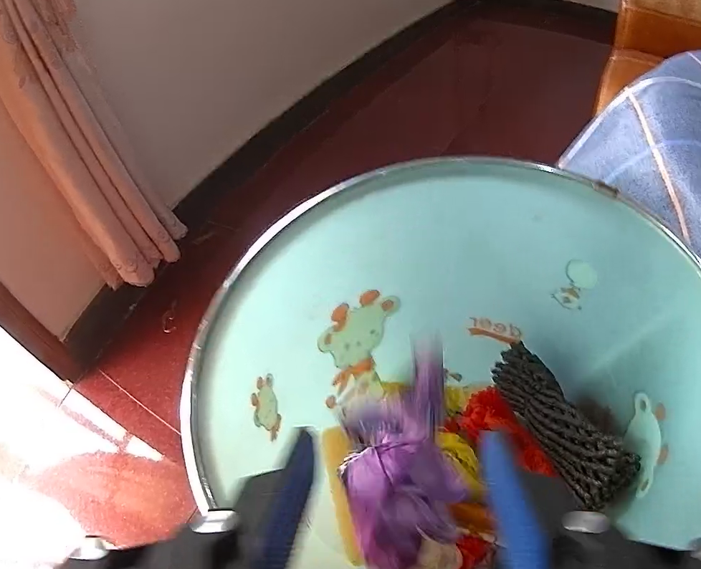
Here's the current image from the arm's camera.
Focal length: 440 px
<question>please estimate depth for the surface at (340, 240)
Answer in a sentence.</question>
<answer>The camera depth at the surface at (340, 240) is 22.1cm.</answer>
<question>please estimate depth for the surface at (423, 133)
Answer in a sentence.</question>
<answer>The camera depth at the surface at (423, 133) is 133.3cm.</answer>
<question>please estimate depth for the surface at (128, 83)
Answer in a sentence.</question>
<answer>The camera depth at the surface at (128, 83) is 84.7cm.</answer>
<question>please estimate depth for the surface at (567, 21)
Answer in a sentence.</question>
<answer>The camera depth at the surface at (567, 21) is 196.9cm.</answer>
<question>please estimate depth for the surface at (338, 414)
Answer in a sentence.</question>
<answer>The camera depth at the surface at (338, 414) is 28.5cm.</answer>
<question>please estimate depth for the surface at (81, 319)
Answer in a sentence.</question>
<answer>The camera depth at the surface at (81, 319) is 90.7cm.</answer>
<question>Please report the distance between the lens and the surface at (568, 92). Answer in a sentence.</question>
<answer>The distance between the lens and the surface at (568, 92) is 142.7cm.</answer>
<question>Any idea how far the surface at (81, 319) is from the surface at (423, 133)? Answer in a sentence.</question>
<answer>The vector from the surface at (81, 319) to the surface at (423, 133) has a length of 110.5cm.</answer>
